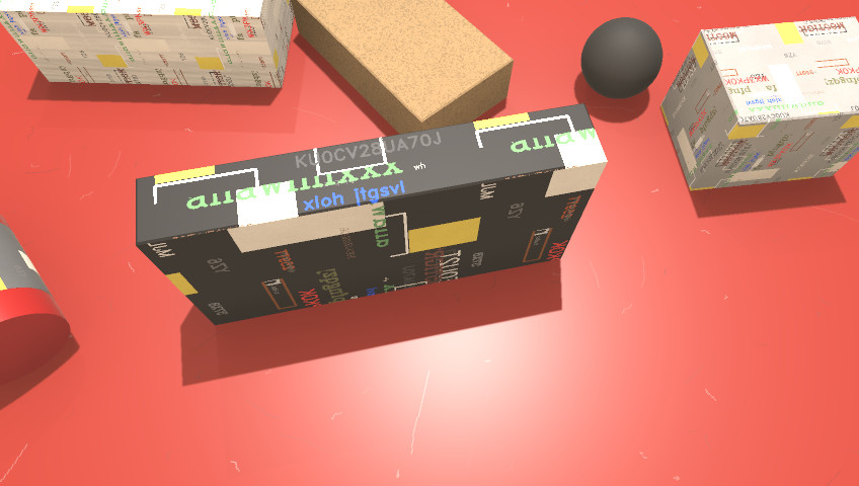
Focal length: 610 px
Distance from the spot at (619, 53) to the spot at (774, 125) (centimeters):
8.3 cm
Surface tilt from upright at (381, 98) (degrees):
0°
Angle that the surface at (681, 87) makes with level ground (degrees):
90°
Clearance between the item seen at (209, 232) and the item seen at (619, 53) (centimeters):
7.4 cm
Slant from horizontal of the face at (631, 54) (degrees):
37°
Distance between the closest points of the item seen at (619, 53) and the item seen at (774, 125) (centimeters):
0.9 cm
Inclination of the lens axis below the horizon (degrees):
64°
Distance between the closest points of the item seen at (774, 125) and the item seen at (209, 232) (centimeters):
7.9 cm
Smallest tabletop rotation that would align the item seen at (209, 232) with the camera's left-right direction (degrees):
12°
